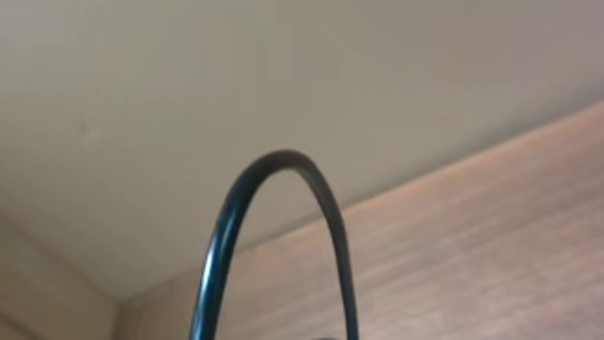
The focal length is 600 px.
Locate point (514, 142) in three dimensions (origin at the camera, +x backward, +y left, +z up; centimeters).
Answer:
(-61.5, -20.0, 2.6)

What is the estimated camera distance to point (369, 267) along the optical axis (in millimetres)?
612

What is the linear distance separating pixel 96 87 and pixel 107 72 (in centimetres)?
2.2

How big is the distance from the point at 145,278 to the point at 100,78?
0.320m

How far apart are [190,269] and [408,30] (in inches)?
15.90

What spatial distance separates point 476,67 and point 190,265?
410mm

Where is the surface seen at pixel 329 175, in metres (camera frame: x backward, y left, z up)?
(-0.653, -0.026, -0.006)

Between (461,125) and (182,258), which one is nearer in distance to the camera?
(461,125)

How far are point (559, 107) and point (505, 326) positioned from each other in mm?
223

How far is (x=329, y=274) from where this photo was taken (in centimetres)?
63.4

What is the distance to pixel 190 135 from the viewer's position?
1.976 ft

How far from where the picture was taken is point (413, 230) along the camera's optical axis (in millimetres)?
613

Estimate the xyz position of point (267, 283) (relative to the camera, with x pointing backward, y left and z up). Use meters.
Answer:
(-0.676, 0.042, -0.129)

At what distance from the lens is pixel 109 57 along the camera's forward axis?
53.2 cm

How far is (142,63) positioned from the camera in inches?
21.25

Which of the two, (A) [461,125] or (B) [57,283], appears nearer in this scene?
(A) [461,125]

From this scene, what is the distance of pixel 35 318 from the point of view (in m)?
0.662

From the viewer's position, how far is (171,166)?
0.631m

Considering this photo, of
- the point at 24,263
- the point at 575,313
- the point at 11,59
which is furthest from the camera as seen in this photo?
the point at 24,263

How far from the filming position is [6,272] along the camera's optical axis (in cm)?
65.1

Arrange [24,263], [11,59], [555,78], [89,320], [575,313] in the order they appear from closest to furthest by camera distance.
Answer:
[575,313] → [11,59] → [555,78] → [24,263] → [89,320]

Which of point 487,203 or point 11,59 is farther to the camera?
point 487,203

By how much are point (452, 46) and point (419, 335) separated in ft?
0.835
